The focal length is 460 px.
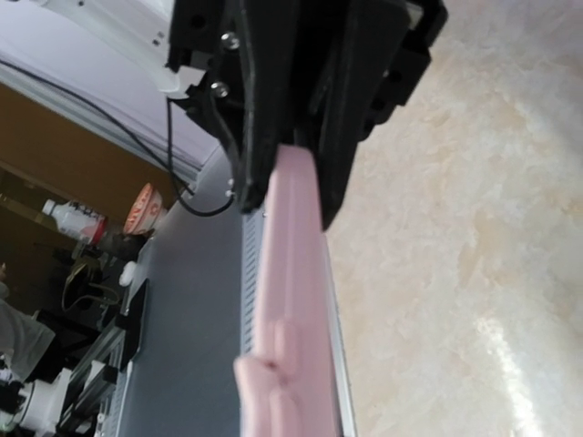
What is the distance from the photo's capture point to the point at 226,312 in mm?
504

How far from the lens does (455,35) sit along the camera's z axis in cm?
38.4

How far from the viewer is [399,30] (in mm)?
139

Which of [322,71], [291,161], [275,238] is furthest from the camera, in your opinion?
[322,71]

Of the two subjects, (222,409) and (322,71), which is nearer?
(322,71)

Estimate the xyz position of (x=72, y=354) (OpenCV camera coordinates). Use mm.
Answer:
(-1806, 1142, 3619)

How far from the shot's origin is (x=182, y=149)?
86.8 cm

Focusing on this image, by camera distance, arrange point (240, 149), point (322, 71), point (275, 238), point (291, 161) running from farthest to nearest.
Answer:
point (322, 71) > point (240, 149) > point (291, 161) > point (275, 238)

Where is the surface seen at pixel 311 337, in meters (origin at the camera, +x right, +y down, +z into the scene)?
(0.004, 0.018, 0.068)

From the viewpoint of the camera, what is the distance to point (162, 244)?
34.03 inches

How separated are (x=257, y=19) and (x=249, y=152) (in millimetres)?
40

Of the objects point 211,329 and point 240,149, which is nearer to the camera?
point 240,149

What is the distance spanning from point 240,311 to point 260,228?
103 mm

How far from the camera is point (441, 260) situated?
0.29 meters

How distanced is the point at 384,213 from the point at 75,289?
3.41 meters

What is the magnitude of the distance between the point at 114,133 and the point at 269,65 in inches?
29.85

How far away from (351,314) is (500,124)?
171mm

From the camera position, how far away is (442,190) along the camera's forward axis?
1.034 ft

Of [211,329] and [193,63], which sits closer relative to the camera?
[193,63]

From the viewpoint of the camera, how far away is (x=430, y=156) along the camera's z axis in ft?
1.13

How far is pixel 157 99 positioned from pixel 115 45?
0.35 metres

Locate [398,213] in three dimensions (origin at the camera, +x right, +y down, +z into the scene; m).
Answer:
(0.084, -0.004, 0.345)

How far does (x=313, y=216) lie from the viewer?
0.10m
